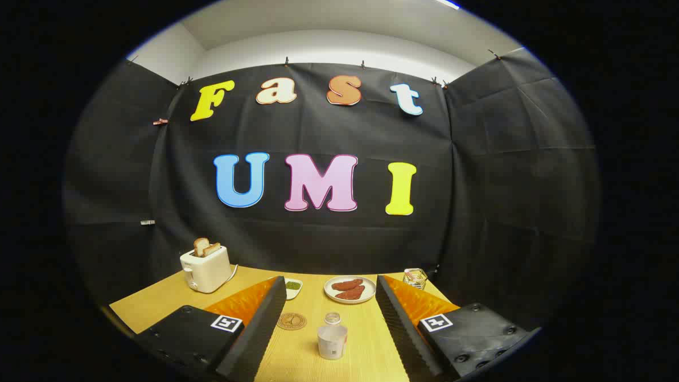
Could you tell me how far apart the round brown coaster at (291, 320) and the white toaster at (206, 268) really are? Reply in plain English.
The distance of the round brown coaster at (291, 320) from the white toaster at (206, 268) is about 35.3 cm.
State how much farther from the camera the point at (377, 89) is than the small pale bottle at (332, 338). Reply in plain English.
The depth gap between the small pale bottle at (332, 338) and the farther point at (377, 89) is 68.7 cm.
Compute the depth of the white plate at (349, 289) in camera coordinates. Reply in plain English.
From the lens, the white plate at (349, 289) is about 59.5 cm away.
